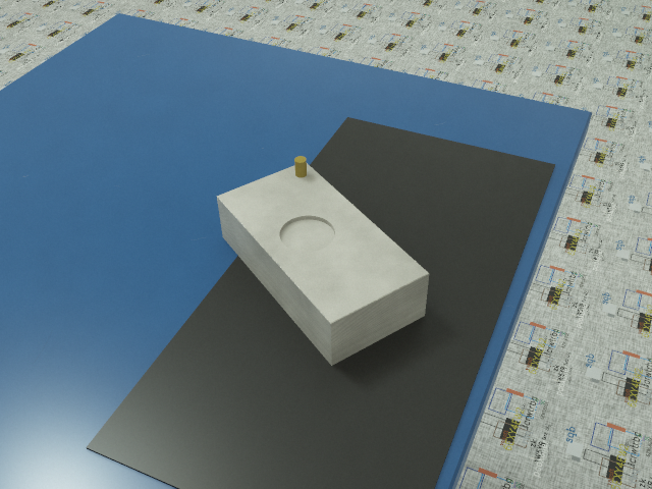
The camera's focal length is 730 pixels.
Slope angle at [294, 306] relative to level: 90°
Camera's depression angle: 42°
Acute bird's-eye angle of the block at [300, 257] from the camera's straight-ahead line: 32°
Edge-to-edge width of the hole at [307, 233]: 4.2 cm
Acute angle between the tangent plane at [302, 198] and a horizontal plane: 0°
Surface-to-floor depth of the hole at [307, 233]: 0.4 cm
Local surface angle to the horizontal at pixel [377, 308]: 90°
